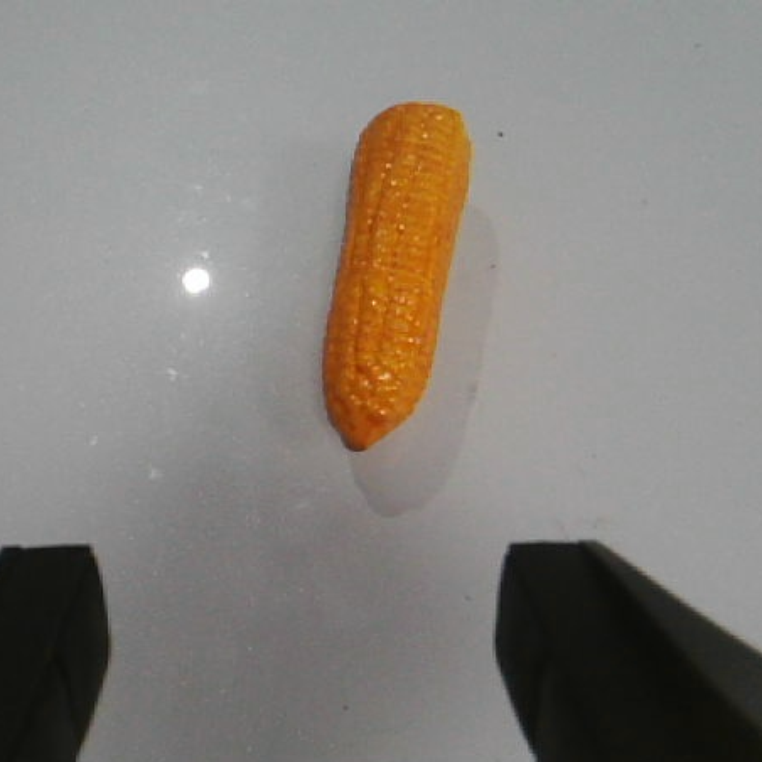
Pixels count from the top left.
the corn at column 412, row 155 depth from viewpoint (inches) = 12
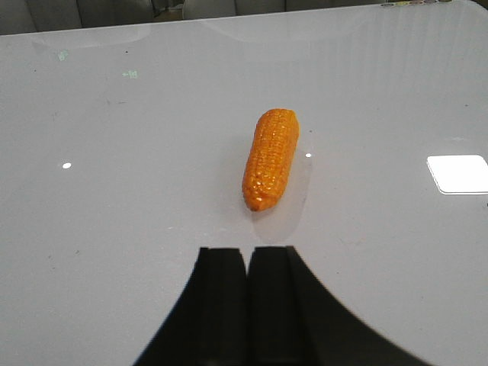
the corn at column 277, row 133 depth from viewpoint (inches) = 14
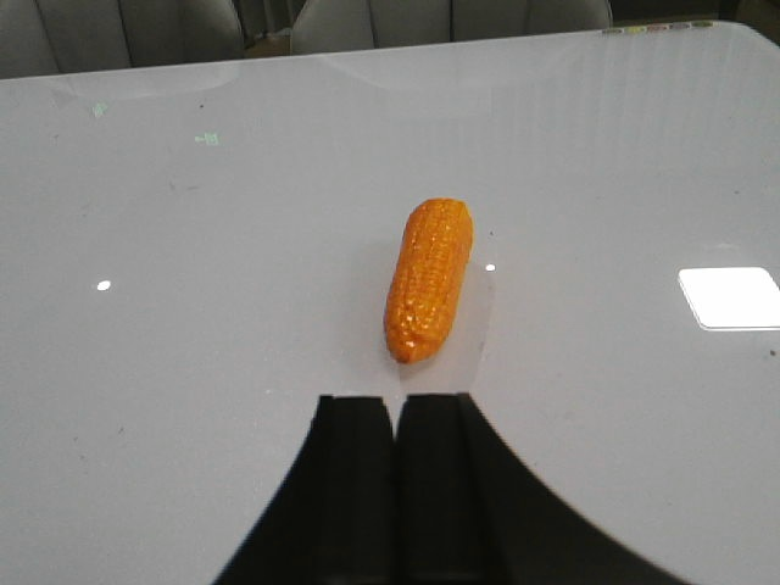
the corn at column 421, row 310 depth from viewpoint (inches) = 13
